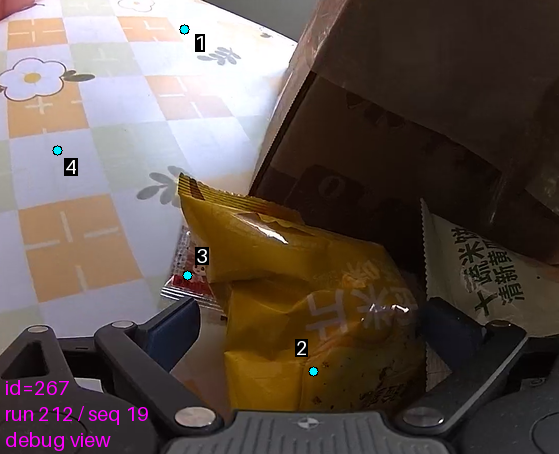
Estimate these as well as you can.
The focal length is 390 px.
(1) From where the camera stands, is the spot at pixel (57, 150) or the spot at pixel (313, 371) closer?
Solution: the spot at pixel (313, 371)
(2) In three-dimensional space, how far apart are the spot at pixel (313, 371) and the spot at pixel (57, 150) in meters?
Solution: about 0.191 metres
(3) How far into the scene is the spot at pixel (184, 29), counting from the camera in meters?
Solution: about 0.342 metres
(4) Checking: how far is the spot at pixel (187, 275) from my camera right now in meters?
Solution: about 0.195 metres
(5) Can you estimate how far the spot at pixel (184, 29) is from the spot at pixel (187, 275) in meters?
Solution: about 0.269 metres
